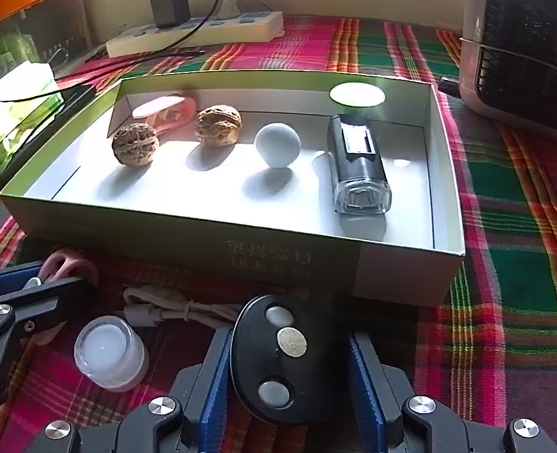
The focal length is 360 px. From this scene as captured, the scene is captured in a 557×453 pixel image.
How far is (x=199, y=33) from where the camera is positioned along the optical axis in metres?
0.399

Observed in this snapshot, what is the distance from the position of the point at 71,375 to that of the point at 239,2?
1.592ft

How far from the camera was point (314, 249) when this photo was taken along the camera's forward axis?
0.412ft

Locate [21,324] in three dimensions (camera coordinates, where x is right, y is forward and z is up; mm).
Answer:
(-98, 105, -35)

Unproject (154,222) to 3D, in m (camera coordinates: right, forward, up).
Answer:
(-0.051, 0.139, 0.002)

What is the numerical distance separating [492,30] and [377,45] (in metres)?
0.203

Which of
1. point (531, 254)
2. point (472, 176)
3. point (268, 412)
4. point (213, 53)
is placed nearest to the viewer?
point (268, 412)

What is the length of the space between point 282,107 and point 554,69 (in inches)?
8.03

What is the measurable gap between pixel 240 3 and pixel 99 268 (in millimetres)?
426

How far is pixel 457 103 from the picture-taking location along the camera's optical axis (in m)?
0.255

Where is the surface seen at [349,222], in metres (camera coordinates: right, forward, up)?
(0.035, 0.172, 0.002)

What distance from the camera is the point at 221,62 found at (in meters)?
0.344

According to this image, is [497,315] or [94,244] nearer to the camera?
[497,315]

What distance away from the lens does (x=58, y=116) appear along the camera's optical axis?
0.288m

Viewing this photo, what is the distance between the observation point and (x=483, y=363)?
0.116 m

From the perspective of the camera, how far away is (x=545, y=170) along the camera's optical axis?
7.68 inches

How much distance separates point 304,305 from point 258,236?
30 mm

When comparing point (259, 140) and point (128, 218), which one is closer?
point (128, 218)

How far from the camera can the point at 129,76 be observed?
1.195ft

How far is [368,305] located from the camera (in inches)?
5.55

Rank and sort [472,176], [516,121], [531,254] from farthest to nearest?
[516,121] > [472,176] > [531,254]

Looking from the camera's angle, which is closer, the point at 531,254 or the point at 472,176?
the point at 531,254

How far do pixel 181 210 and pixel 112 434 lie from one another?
0.135 m
